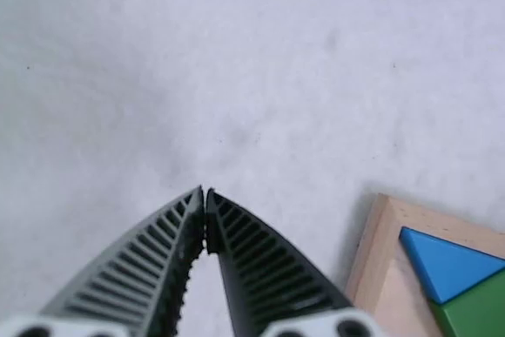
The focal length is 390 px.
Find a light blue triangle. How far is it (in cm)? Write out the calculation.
Pixel: (447, 266)
Endpoints: (435, 301), (454, 244)
Span in pixels = √((454 - 435)² + (301 - 244)²) = 60 px
Actual span ≈ 2.3 cm
Distance = focal length · actual span / span in pixels = 390 · 2.3 / 60 = 14.9 cm
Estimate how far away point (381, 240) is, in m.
0.150
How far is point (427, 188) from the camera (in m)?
0.161
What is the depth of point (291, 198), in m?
0.156
